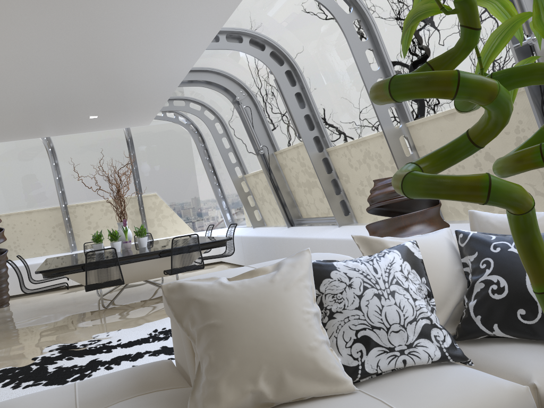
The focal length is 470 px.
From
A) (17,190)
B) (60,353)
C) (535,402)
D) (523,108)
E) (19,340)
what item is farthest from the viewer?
(17,190)

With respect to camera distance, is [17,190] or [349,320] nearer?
[349,320]

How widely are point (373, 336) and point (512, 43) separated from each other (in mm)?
2365

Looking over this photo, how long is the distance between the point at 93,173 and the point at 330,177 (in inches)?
235

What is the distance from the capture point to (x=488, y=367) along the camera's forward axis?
1.74 m

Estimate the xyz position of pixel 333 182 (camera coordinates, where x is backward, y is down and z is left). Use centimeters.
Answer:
(-614, -28, -81)

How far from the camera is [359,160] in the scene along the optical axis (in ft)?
18.0

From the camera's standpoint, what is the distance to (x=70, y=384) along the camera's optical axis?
2.15 metres

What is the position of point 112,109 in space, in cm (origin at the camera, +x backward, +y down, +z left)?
(-714, -143, 242)

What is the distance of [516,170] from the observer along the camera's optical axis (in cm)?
40

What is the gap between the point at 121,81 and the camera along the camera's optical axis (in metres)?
5.80

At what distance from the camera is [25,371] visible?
163 inches

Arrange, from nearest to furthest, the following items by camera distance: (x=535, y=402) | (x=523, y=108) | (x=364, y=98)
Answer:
(x=535, y=402) → (x=523, y=108) → (x=364, y=98)

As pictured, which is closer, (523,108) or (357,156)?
(523,108)

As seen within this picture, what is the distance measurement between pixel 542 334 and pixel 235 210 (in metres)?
8.74

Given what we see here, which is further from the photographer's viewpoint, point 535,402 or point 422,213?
point 422,213

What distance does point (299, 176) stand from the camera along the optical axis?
6.91 meters

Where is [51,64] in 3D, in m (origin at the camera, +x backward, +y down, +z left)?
(-4.84, -1.44, 2.27)

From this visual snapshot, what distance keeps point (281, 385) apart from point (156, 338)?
3351mm

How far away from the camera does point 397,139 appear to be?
4570mm

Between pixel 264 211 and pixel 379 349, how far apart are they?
701 centimetres

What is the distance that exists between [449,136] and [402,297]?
2777 millimetres

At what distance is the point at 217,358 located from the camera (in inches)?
62.3
